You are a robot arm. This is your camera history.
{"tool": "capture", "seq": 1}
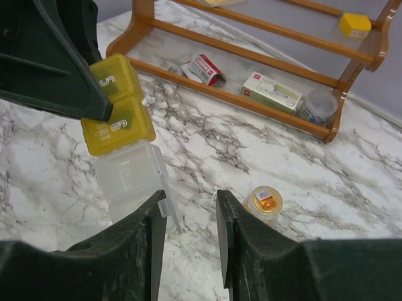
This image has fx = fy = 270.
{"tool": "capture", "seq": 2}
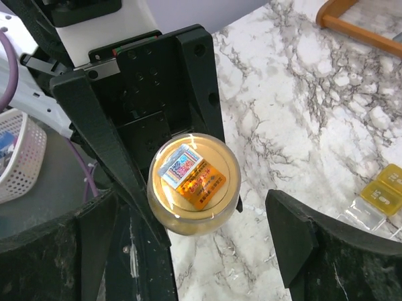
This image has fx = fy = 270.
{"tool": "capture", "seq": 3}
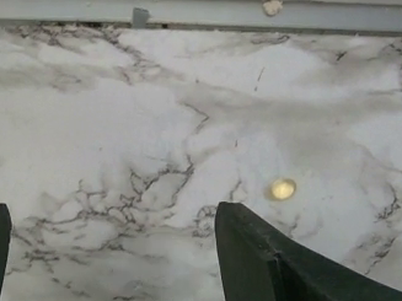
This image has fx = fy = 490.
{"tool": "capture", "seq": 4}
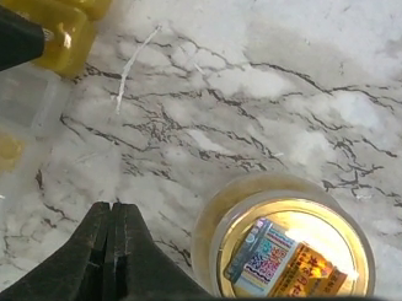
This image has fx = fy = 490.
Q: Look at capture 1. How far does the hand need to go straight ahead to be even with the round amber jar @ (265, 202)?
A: Close to 80mm.
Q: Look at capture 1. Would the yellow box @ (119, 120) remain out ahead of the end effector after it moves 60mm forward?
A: Nope.
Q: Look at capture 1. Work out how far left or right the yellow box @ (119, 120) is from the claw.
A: Close to 45mm to the left.
